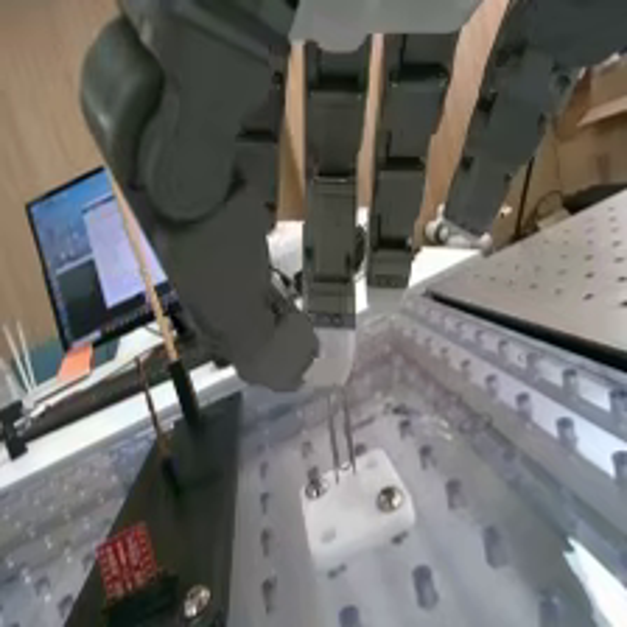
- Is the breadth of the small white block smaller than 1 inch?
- No
